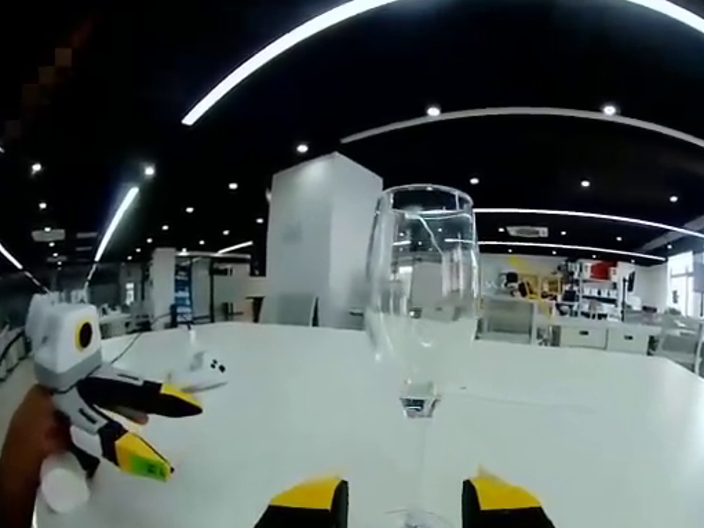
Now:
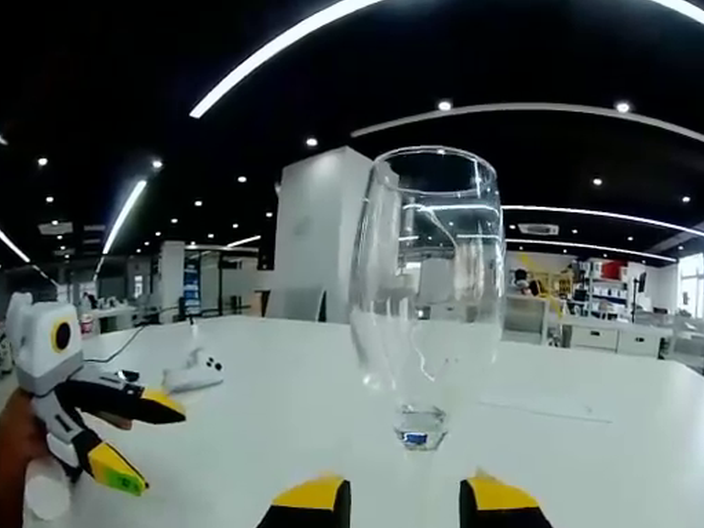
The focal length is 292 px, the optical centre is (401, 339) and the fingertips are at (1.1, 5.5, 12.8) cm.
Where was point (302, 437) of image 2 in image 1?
[307, 429]
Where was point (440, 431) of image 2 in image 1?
[433, 396]
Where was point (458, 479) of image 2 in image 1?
[460, 477]
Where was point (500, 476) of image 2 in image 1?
[501, 474]
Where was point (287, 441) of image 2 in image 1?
[294, 433]
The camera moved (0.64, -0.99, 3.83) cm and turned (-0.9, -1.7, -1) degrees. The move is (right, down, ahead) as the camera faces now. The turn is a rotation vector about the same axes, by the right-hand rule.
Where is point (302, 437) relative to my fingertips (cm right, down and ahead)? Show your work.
Same point in image 1: (307, 429)
Lens distortion: too large to triangulate
Estimated depth: about 33.6 cm
Right of the camera: about -12.4 cm
Down from the camera: about 12.3 cm
Offset = (right, down, depth) - fingertips = (-12.4, 12.3, 33.6) - (1.1, 5.5, 12.8) = (-13.5, 6.8, 20.8) cm
Is that point where the fingertips would close? no
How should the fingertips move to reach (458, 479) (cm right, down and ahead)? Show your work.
Same point in image 1: (460, 477)
Lens distortion: too large to triangulate
Estimated depth: about 26.6 cm
Right of the camera: about 5.7 cm
Down from the camera: about 14.0 cm
Offset = (right, down, depth) - fingertips = (5.7, 14.0, 26.6) - (1.1, 5.5, 12.8) = (4.6, 8.5, 13.8) cm
Is that point where the fingertips would close? no
